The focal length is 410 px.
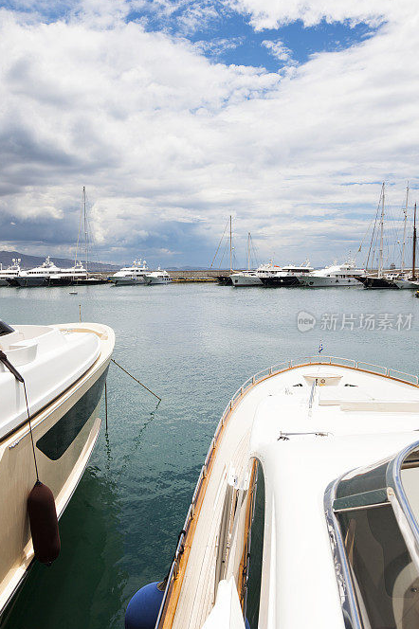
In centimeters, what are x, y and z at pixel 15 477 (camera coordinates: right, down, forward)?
(-222, 188, 459)

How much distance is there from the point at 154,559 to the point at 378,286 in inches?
3138

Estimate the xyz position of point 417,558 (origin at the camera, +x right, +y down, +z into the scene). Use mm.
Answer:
(1000, 1178, 1997)

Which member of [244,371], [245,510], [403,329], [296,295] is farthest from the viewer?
[296,295]

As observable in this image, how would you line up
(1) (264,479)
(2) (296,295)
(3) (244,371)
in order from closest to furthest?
(1) (264,479), (3) (244,371), (2) (296,295)

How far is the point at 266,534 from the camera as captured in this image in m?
2.89

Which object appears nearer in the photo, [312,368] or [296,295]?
[312,368]

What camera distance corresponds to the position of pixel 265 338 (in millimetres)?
27076

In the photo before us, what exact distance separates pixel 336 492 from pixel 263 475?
3.20 feet

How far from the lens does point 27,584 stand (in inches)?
217

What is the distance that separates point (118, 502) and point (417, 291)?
68803 millimetres

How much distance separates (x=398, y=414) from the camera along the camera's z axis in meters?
5.65

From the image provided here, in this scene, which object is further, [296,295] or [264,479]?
[296,295]

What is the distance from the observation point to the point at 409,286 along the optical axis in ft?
247

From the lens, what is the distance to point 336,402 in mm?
6531

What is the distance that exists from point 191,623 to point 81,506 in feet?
15.4

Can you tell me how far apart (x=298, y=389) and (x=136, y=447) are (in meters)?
4.56

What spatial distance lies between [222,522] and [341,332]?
28761 mm

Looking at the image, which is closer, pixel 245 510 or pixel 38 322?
pixel 245 510

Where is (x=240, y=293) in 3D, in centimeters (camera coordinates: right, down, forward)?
(528, -358, 7152)

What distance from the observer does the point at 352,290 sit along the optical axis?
253 ft

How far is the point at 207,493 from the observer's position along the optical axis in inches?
218

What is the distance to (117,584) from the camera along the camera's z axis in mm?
5733
